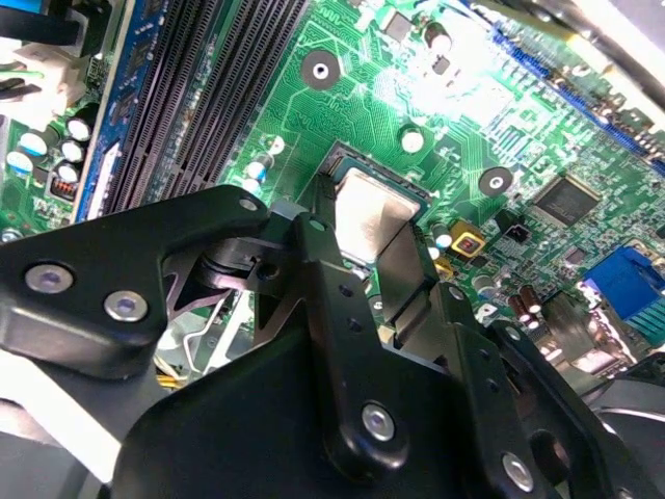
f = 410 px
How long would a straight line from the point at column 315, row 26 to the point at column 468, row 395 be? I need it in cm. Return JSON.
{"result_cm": 10.6}
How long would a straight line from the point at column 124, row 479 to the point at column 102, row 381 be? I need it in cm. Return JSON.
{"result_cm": 2.0}
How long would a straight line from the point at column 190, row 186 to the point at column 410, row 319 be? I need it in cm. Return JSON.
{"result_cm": 8.9}
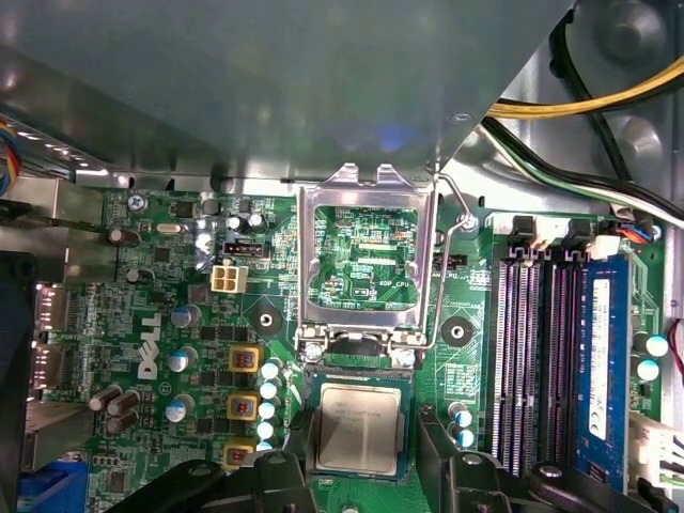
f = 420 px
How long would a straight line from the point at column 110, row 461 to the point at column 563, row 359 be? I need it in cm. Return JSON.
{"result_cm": 18.0}
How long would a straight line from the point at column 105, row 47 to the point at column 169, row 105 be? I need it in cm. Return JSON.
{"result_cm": 2.6}
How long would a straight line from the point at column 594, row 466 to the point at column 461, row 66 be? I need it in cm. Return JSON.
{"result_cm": 14.0}
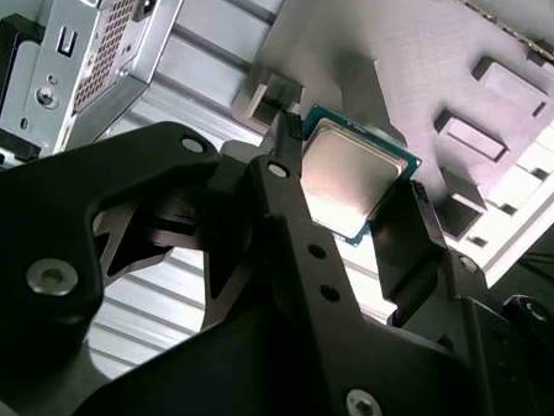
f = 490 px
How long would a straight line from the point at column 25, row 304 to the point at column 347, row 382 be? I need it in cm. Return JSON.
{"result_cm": 4.3}
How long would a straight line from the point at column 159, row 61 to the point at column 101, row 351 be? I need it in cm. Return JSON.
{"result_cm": 33.1}
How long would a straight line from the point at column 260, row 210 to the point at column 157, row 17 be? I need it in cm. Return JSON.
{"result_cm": 28.5}
